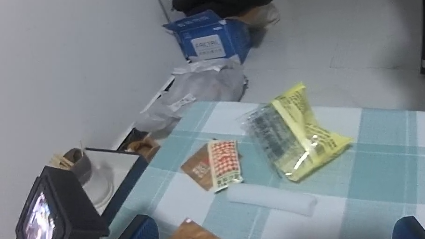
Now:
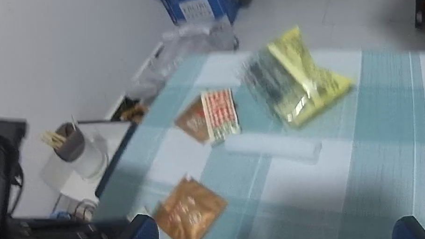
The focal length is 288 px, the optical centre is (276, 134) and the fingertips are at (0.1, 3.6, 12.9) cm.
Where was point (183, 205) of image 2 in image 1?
out of view
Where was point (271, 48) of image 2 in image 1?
[275, 104]
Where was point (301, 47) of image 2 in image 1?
[303, 104]
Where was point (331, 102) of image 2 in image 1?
[328, 159]
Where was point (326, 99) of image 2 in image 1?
[323, 157]
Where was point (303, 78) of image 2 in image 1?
[303, 137]
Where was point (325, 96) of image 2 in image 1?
[323, 154]
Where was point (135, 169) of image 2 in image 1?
[142, 207]
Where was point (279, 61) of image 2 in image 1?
[282, 118]
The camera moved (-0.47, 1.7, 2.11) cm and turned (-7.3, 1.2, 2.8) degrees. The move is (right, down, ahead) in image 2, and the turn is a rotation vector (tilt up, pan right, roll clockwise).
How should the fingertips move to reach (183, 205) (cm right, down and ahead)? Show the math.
Match in image 1: out of view, so can't triangulate
Estimated depth ≈ 25.8 cm
Right of the camera ≈ -8.8 cm
Down from the camera ≈ 6.7 cm
Offset = (right, down, depth) − fingertips = (-8.8, 6.7, 25.8) − (0.1, 3.6, 12.9) = (-8.9, 3.1, 12.9) cm
Between the fingers? no
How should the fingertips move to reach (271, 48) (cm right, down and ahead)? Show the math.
Match in image 1: (275, 104)
Lens distortion: too large to triangulate
Estimated depth ≈ 31.2 cm
Right of the camera ≈ -0.5 cm
Down from the camera ≈ -9.7 cm
Offset = (right, down, depth) − fingertips = (-0.5, -9.7, 31.2) − (0.1, 3.6, 12.9) = (-0.6, -13.3, 18.3) cm
Between the fingers? no
